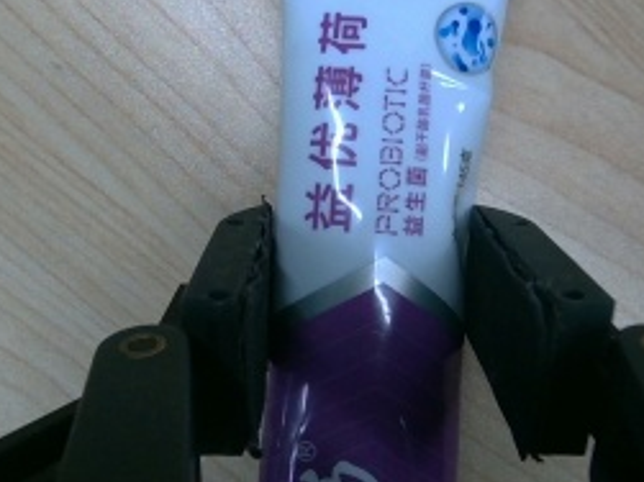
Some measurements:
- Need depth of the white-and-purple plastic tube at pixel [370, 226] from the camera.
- It's 0.092 metres away.
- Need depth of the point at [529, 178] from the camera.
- It's 0.110 metres away.
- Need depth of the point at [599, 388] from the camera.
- It's 0.067 metres away.
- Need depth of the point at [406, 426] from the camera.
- It's 0.093 metres away.
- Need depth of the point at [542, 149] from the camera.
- It's 0.110 metres away.
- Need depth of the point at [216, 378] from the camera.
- It's 0.070 metres away.
